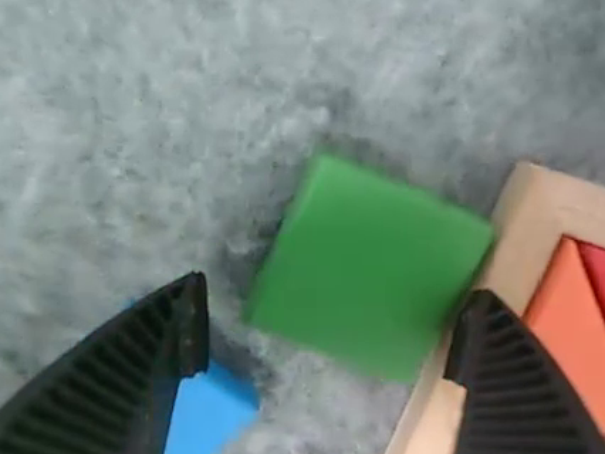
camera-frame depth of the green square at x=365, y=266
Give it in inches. 4.7 inches
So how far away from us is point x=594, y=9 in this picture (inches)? 4.6 inches
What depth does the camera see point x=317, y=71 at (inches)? 4.6 inches
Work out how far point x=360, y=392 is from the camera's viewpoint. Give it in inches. 5.5 inches
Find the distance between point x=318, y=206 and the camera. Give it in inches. 4.5 inches
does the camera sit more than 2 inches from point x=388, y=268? yes
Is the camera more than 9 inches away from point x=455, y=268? no
